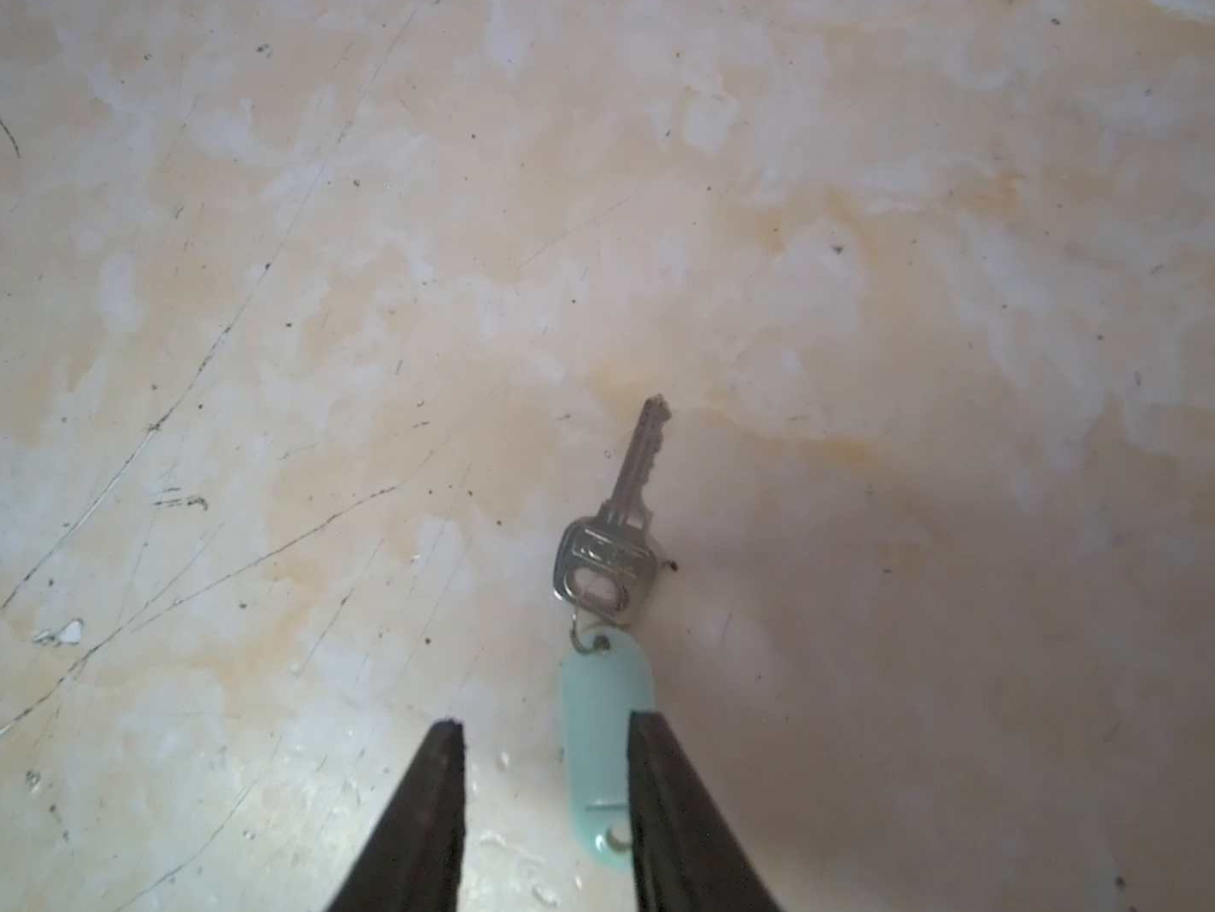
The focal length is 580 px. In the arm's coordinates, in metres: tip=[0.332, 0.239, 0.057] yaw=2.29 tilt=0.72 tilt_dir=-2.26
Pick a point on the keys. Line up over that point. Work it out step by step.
Keys: pixel (607, 558)
Spot straight below the gripper: (565, 710)
Offset right in the image ≈ 0.012 m
Offset up in the image ≈ 0.033 m
Image right, in the arm's axes = (cos(yaw), sin(yaw)) = (cos(2.29), sin(2.29)) = (-0.659, 0.752)
Image up, in the arm's axes = (-sin(yaw), cos(yaw)) = (-0.752, -0.659)
Move = offset right × image right + offset up × image up = 0.012 × (-0.659, 0.752) + 0.033 × (-0.752, -0.659) = (-0.033, -0.013) m
Goal = tip + move = (0.332, 0.239) + (-0.033, -0.013) = (0.299, 0.226) m
Distance to move = √((-0.033)² + (-0.013)²) = 0.035 m
Lined up already (within 0.02 m)? 0.035 ≥ 0.02, so no
